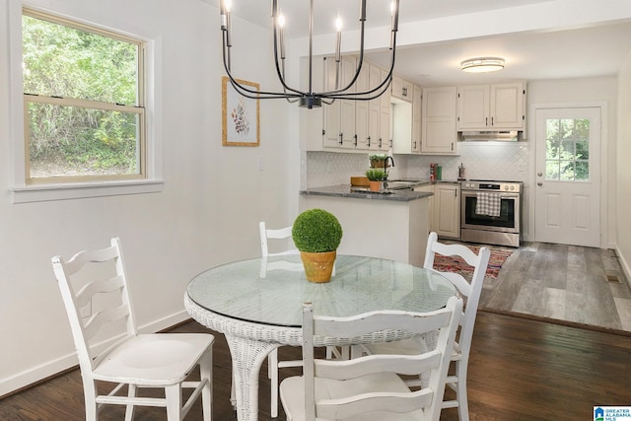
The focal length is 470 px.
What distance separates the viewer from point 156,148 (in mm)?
3172

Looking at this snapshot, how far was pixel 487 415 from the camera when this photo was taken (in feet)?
7.39

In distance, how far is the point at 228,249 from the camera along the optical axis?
3.86 m

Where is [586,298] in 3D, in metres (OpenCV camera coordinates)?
(2.40, 0.78, 4.20)

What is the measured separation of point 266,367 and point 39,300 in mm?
1291

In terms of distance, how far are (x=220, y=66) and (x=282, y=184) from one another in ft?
4.14

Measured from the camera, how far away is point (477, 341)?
3.20 metres

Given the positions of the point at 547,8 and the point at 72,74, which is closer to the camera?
the point at 72,74

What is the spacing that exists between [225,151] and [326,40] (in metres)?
1.42

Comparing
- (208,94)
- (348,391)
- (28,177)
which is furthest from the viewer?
(208,94)

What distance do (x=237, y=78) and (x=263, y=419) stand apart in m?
2.61

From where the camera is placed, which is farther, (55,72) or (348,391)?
(55,72)

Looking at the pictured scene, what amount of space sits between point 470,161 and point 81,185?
609cm

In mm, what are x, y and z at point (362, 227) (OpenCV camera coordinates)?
(432, 155, 4359)

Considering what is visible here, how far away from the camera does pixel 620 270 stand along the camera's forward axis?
527cm

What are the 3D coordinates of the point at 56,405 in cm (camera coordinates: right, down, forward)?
(-127, 96, 232)

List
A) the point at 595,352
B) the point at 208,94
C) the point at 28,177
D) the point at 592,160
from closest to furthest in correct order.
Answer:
the point at 28,177
the point at 595,352
the point at 208,94
the point at 592,160

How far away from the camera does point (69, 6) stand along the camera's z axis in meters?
2.59

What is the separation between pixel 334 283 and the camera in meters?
1.99

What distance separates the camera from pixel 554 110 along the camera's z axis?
675 centimetres

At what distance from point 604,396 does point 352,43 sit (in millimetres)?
3111

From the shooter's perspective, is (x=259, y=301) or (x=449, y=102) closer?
(x=259, y=301)

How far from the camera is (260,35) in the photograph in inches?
160
